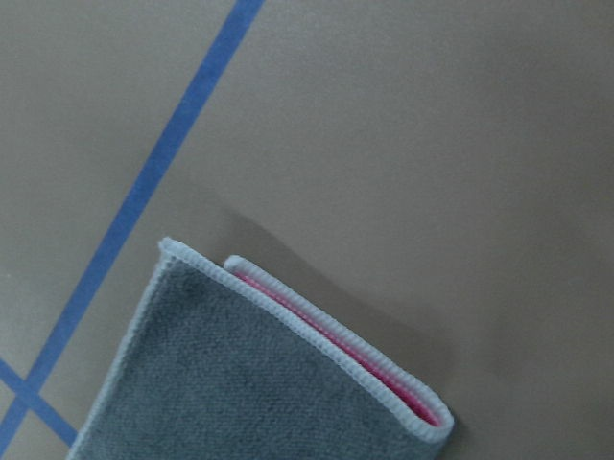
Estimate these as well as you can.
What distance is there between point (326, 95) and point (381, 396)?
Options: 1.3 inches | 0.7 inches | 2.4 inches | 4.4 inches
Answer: 4.4 inches
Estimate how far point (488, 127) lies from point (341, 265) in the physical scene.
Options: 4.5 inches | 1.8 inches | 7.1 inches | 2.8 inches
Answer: 2.8 inches
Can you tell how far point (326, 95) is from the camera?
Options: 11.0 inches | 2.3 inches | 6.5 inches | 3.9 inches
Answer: 6.5 inches
